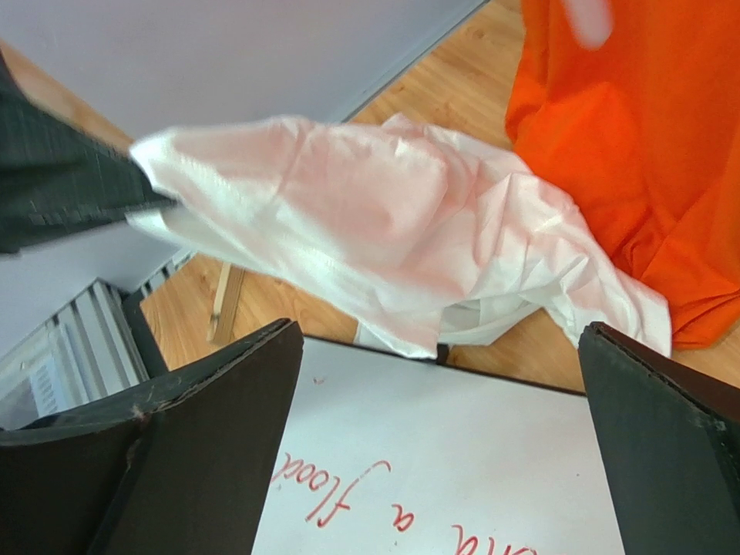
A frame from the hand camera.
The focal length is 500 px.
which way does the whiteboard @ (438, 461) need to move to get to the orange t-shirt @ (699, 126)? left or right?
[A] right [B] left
[A] right
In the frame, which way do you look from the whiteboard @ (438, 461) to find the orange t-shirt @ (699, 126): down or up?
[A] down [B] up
[B] up
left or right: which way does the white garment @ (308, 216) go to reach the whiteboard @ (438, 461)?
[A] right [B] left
[A] right
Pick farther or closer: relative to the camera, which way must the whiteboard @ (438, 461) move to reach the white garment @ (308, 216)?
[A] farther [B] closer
[B] closer
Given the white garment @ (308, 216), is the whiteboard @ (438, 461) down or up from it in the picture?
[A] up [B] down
[B] down
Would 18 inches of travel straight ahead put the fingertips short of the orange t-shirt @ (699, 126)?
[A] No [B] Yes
[A] No
